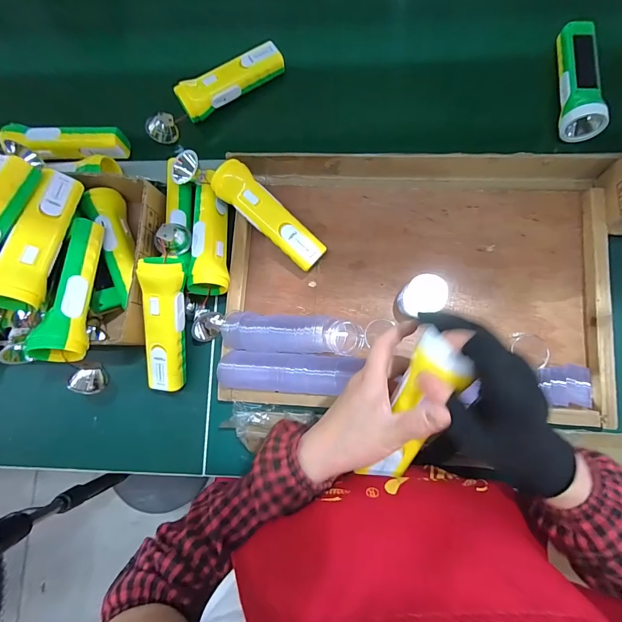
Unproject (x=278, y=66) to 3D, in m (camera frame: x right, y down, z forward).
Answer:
(-0.048, -0.369, 0.511)

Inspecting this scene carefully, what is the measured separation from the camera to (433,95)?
1.876ft

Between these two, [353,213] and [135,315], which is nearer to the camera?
[135,315]

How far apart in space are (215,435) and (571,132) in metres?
0.636

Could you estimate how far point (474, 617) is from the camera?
0.181 meters

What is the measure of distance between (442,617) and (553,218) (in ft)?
1.512

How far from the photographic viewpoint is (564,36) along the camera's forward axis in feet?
1.516

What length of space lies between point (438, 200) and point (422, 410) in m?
0.318

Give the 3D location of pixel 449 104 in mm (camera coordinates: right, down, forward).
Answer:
(241, -357, 568)

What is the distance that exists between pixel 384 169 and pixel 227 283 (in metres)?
0.254

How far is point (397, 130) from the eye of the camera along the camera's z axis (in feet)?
1.990

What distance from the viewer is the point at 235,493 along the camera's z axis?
0.290m

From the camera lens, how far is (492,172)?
430 millimetres

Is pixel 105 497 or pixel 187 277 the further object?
pixel 105 497

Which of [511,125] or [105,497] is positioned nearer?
[511,125]

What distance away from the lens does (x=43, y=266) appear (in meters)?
0.386

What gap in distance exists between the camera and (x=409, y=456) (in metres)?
0.301

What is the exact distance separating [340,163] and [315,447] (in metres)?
0.349

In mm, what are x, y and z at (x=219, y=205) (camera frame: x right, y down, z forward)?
(-119, -140, 455)

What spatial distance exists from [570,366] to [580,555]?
0.198m

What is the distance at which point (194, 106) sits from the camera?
49.5 cm

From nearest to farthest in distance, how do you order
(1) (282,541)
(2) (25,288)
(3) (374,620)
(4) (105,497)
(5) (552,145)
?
1. (3) (374,620)
2. (1) (282,541)
3. (2) (25,288)
4. (5) (552,145)
5. (4) (105,497)

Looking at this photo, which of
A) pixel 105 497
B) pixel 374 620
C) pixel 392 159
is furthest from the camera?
pixel 105 497
